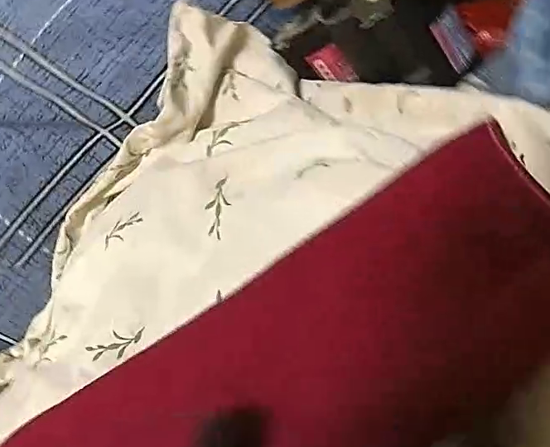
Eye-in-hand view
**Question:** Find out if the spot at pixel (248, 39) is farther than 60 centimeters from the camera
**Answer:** No

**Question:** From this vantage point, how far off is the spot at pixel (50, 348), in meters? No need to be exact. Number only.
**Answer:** 0.22

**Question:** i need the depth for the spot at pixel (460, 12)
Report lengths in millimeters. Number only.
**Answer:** 203

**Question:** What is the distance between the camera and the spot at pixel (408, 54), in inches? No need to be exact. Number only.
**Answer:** 8

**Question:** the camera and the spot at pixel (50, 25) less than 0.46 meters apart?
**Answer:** Yes

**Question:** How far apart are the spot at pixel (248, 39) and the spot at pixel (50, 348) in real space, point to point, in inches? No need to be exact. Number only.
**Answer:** 7

